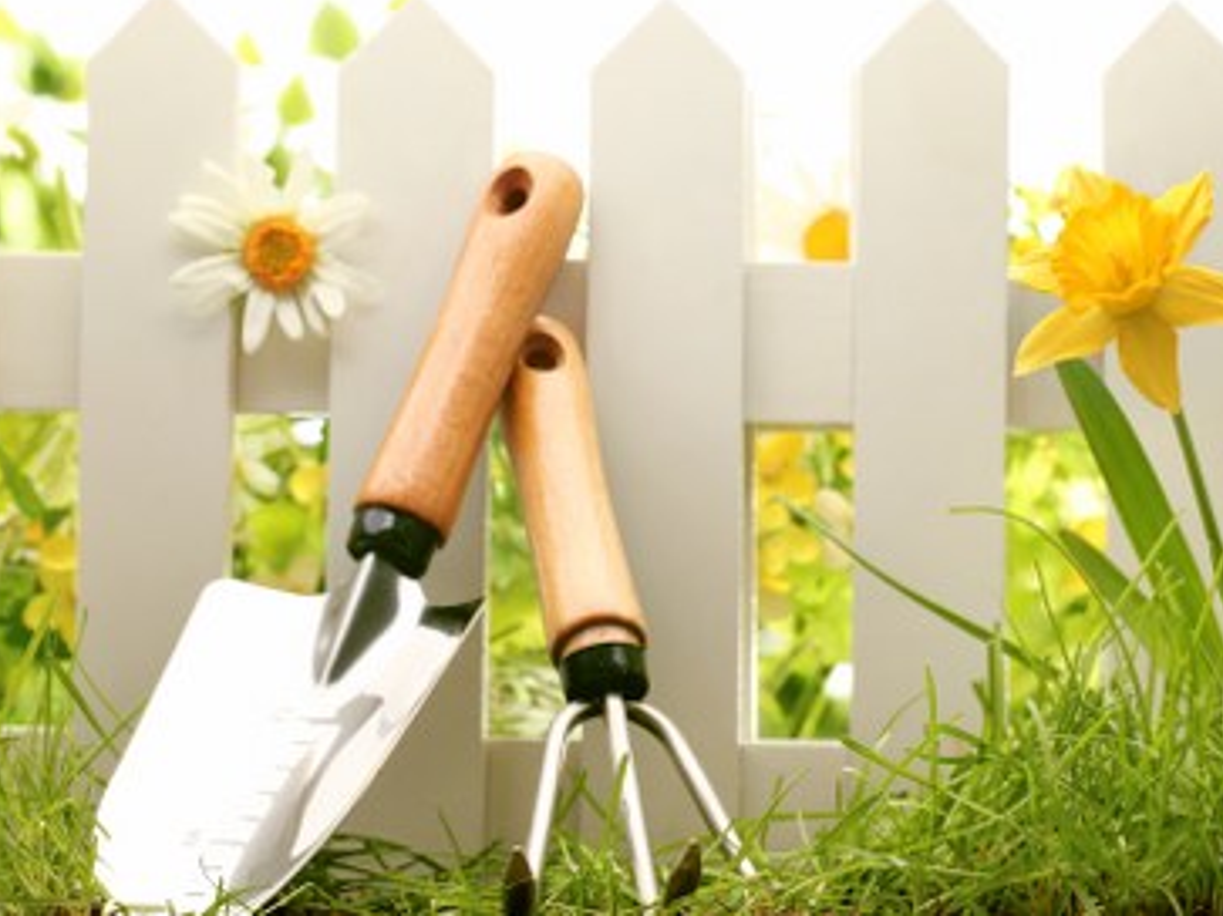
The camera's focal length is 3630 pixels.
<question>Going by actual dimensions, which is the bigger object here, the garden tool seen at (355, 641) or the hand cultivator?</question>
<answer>the garden tool</answer>
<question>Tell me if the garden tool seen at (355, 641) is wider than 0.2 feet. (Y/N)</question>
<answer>Y</answer>
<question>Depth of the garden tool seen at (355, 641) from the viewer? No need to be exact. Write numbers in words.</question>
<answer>four feet</answer>
